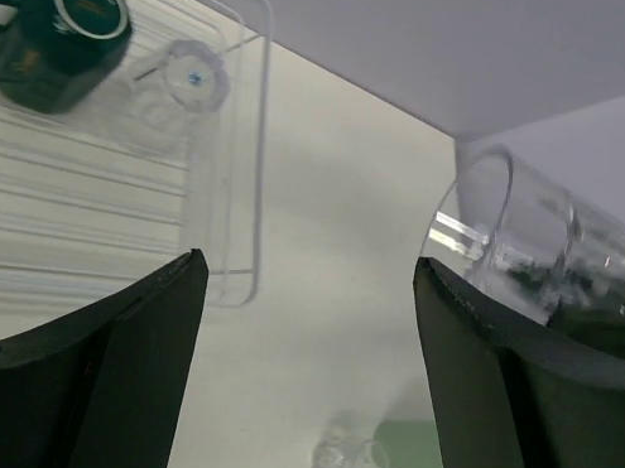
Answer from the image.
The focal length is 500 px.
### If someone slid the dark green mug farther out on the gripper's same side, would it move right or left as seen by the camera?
left

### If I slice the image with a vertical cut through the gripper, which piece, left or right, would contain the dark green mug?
left

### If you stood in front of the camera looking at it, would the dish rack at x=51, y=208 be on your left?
no

